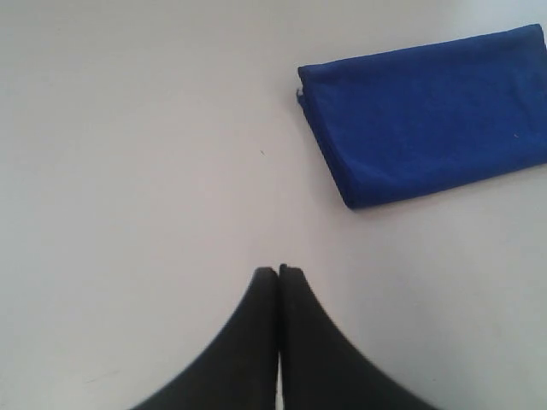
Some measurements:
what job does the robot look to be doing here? Probably folding or handling a cloth
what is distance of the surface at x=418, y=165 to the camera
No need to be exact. roughly 40 cm
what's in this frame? A folded dark blue cloth lies on a plain pale surface, with the dark gripper tips showing at the bottom edge.
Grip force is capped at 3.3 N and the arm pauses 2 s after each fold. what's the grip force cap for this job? The grip force is capped at 3.3 N.
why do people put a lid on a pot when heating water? To trap heat so it boils faster
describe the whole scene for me The view looks down at a plain, pale surface that is mostly empty. A dark blue piece of fabric, folded into a rough rectangle, lies toward the upper right. Two dark, pointed gripper fingers come in from the bottom, with their tips close together.
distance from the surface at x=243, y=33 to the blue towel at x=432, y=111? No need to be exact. roughly 24 cm
